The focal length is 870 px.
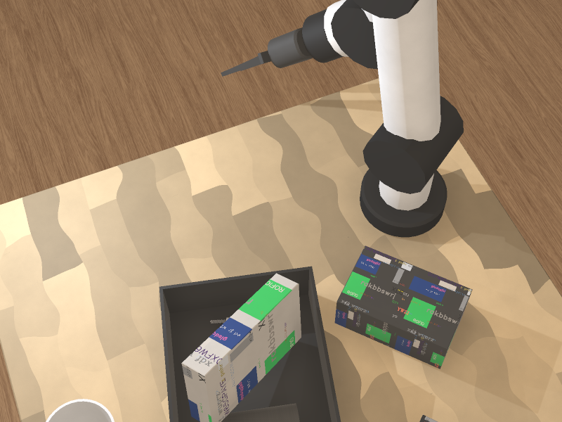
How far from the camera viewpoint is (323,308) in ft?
3.878

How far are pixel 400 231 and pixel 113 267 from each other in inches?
16.03

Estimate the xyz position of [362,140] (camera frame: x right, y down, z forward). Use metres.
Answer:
(0.126, -0.109, 1.333)

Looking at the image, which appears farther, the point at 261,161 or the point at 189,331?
the point at 261,161

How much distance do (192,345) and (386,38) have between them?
0.476 meters

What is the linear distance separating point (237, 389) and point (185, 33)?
1.857 meters

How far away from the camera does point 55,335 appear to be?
116.6 centimetres

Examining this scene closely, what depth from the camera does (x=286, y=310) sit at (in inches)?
41.99

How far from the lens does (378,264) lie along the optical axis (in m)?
1.141

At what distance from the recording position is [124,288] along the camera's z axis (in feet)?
3.945

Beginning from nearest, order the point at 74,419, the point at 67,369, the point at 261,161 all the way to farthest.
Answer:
the point at 74,419, the point at 67,369, the point at 261,161

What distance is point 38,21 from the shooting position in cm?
274.4

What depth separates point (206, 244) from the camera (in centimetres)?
123.8

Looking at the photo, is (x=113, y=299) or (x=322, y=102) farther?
(x=322, y=102)

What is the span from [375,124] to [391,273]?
1.005 feet

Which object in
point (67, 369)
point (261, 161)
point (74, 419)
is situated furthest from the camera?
point (261, 161)

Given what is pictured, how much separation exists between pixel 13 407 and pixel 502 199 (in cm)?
137.4

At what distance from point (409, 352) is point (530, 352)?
0.533ft

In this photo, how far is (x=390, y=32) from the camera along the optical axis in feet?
3.155

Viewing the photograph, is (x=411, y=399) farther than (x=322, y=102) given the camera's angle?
No

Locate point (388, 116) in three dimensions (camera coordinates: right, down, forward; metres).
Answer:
(0.134, -0.118, 1.080)

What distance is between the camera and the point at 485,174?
241.1 centimetres

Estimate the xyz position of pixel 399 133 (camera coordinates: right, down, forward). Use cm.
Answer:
(14.9, -9.7, 109.0)
